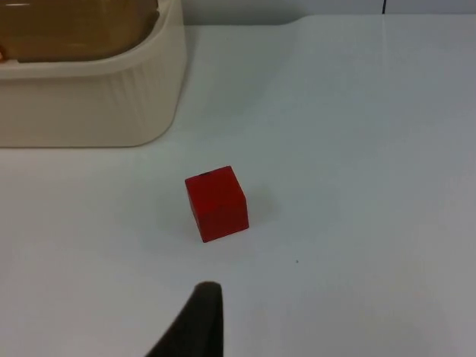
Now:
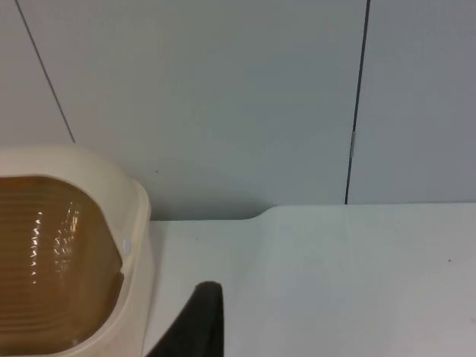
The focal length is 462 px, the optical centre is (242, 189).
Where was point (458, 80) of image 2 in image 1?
out of view
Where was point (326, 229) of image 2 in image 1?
[360, 34]
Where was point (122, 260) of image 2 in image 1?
[157, 1]
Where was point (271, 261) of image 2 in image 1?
[302, 57]
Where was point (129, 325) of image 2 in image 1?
[163, 66]
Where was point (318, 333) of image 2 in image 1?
[344, 108]
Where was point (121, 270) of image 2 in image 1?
[157, 9]
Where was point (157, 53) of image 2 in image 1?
out of view
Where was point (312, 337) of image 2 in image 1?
[337, 110]
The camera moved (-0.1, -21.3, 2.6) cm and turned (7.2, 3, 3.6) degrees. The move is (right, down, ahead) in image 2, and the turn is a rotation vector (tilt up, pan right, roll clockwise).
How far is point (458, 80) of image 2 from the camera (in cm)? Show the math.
Match in image 1: out of view, so can't triangulate
Estimated depth ≈ 56.6 cm
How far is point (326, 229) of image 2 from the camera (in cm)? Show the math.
Match in image 1: (360, 34)
Lens distortion: small
Corrected for the turn = (360, 34) rotated by (-7.2, -3, -3.6) degrees = (323, 92)
Parallax in y = 92 - 229 = -137 px
Pixels from centre = 92 - 189 = -97 px
Depth = (focal length * move down - pixels from centre * move ahead) / parallax = (462 * (-21.3) - (-97) * 2.6) / (-137) = (-9840.6 - (-252.2)) / (-137) = -9588.4 / (-137) = 70.0 cm
